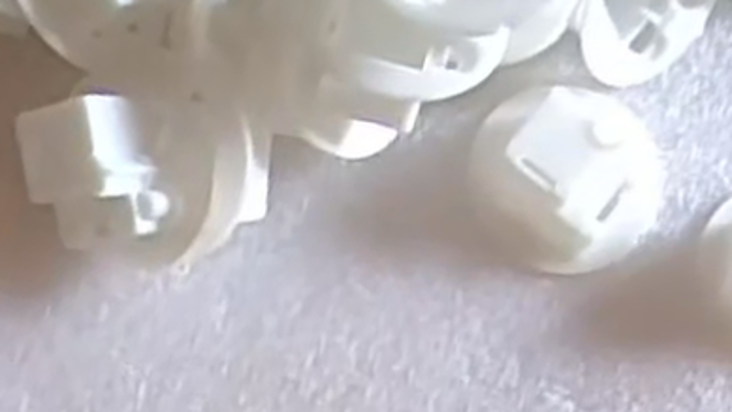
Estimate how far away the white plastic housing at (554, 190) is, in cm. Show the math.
Opposite edges: (466, 178), (665, 178)
Real span ≈ 3.4 cm
Apparent span = 665 - 466 = 199 px
Focal length ≈ 1340 px
Distance from the camera = focal length × real span / apparent span = 1340 × 3.4 / 199 = 22.9 cm
